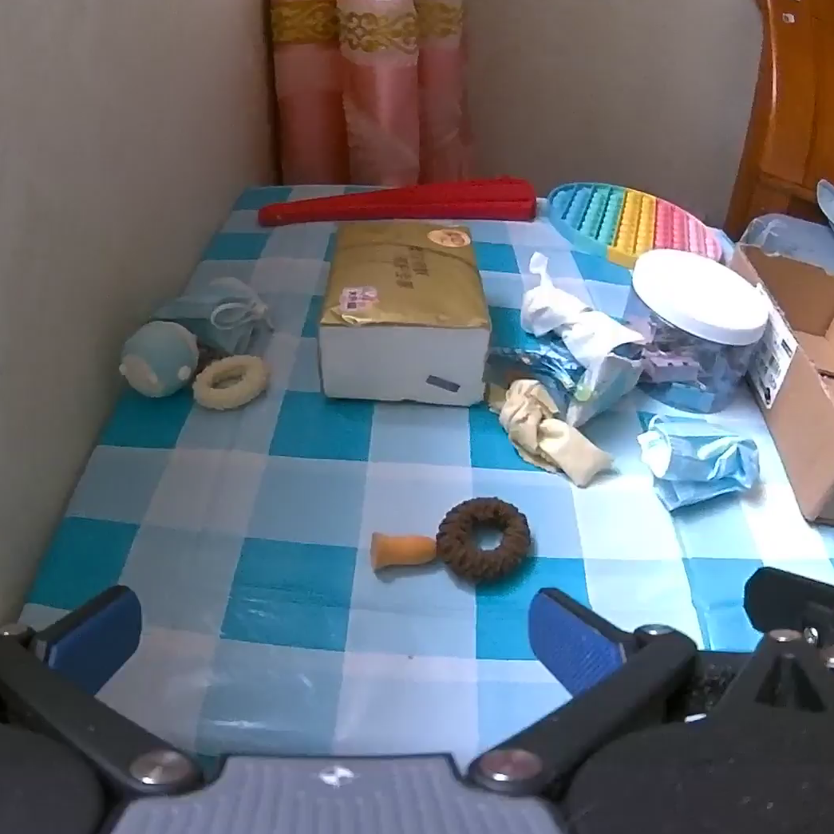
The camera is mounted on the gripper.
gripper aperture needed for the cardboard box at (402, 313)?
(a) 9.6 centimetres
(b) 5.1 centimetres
(a) 9.6 centimetres
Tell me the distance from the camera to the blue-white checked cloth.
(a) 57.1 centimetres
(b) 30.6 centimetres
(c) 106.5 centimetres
(b) 30.6 centimetres
